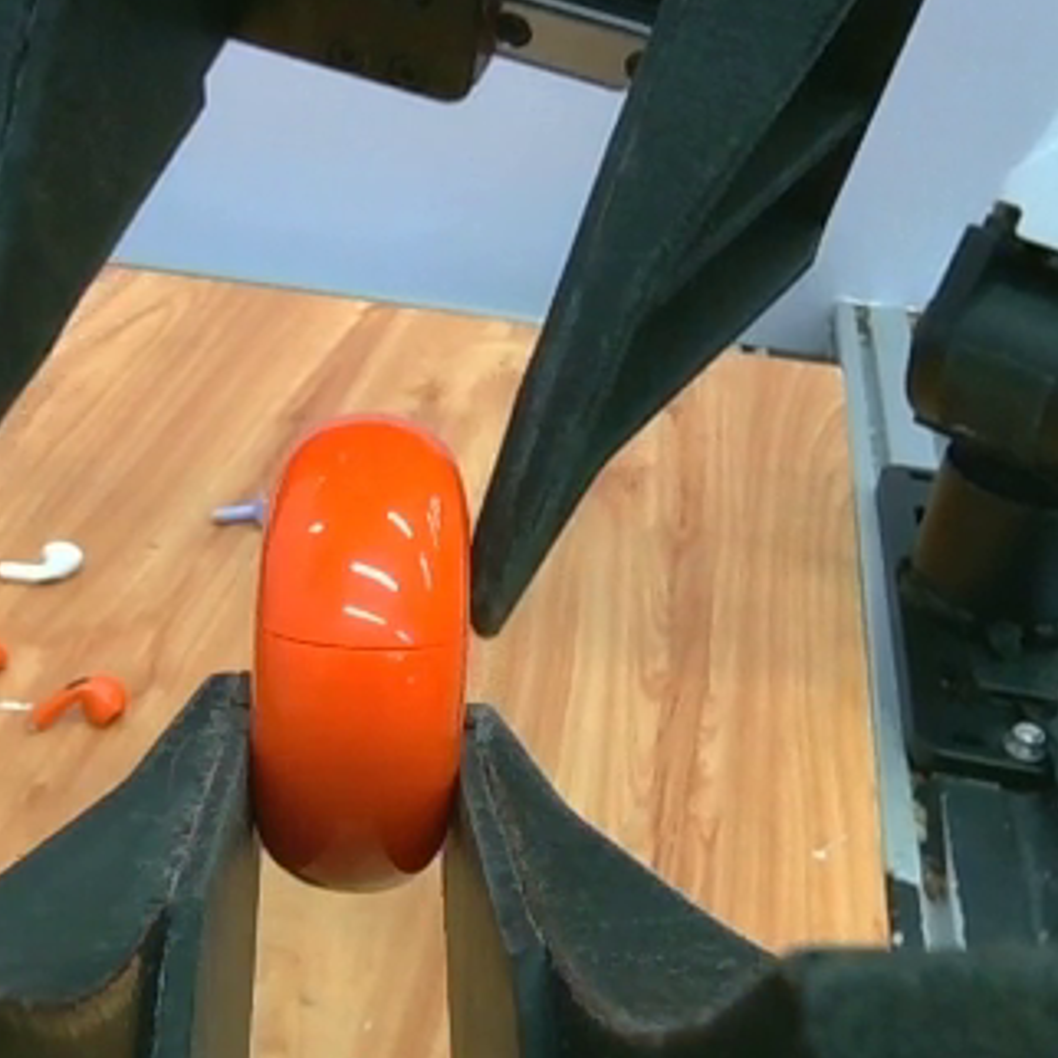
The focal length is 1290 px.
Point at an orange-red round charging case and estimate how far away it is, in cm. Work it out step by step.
Position in the image: (359, 629)
Endpoints: (349, 889), (371, 420)
Size in the image = sqrt((371 - 349)^2 + (889 - 420)^2) = 470 px
Physical size: about 4.4 cm
Depth = focal length * physical size / size in the image = 1290 * 4.4 / 470 = 12.1 cm
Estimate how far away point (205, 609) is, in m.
0.489
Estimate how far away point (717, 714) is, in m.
0.449
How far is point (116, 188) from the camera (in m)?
0.170
